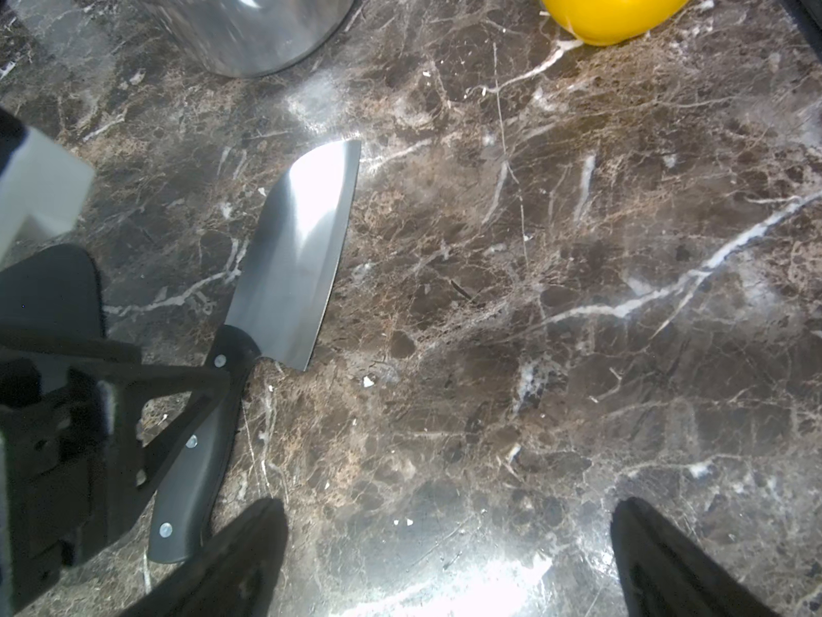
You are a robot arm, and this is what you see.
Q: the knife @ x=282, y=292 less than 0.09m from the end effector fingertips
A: No
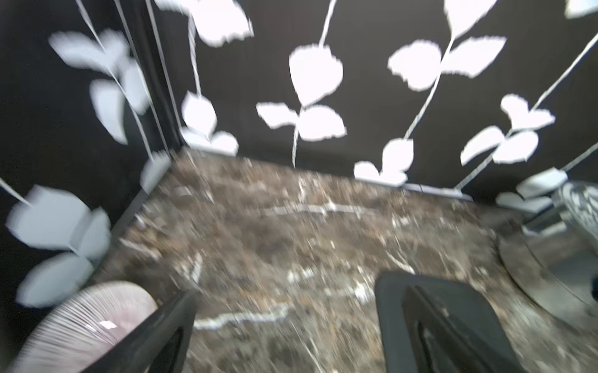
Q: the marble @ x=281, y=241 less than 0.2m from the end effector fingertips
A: No
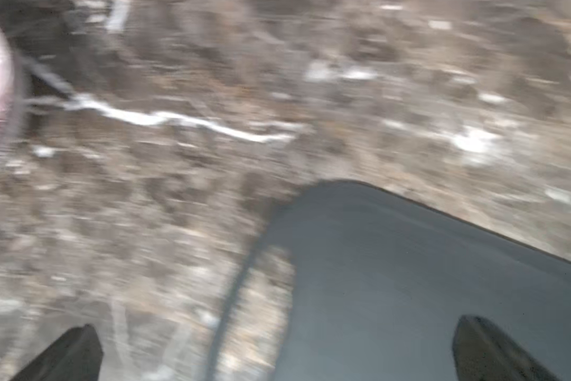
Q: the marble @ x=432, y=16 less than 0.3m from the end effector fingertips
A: Yes
